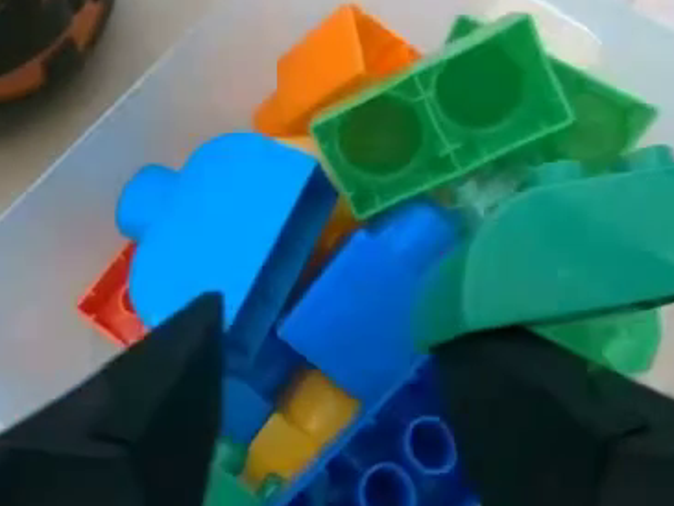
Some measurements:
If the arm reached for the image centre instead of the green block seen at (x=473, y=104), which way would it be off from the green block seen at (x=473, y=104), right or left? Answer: left
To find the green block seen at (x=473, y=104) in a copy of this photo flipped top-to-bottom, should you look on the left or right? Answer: right
